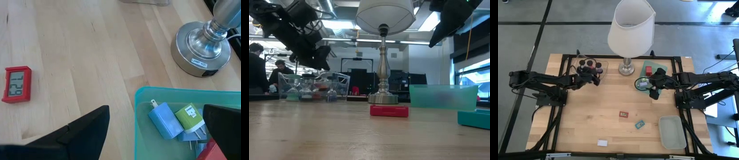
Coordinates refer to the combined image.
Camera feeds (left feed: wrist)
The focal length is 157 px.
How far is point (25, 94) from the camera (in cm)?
26.4
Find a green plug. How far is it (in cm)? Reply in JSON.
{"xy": [192, 118], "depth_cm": 24.5}
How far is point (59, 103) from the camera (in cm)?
28.1
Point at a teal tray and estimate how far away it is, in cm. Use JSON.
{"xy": [143, 96], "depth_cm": 28.1}
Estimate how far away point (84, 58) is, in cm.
32.0
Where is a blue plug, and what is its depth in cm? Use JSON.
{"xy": [164, 120], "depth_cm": 25.2}
